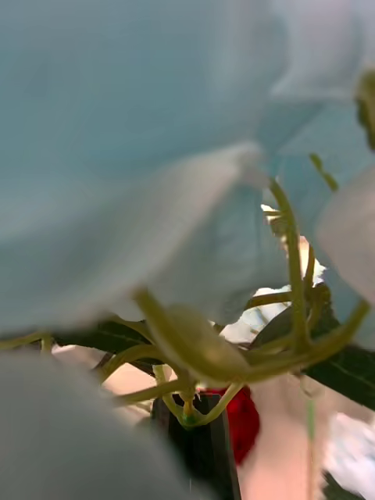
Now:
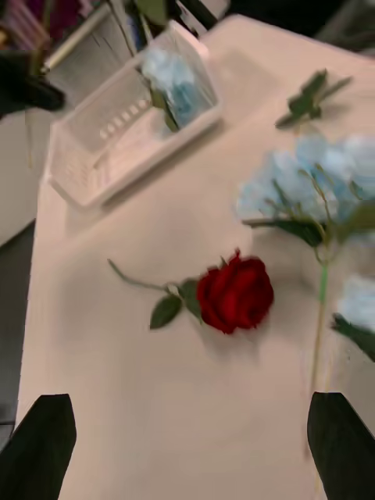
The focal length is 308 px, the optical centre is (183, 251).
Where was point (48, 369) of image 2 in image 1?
out of view
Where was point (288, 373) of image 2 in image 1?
out of view
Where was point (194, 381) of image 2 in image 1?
out of view
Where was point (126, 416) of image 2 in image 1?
out of view
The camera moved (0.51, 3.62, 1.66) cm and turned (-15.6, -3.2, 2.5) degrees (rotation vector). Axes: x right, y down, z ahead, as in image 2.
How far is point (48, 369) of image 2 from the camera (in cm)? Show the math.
Match in image 1: out of view, so can't triangulate
Depth ~ 47.6 cm
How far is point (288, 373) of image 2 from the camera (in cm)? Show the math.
Match in image 1: out of view, so can't triangulate
Depth ~ 28.8 cm
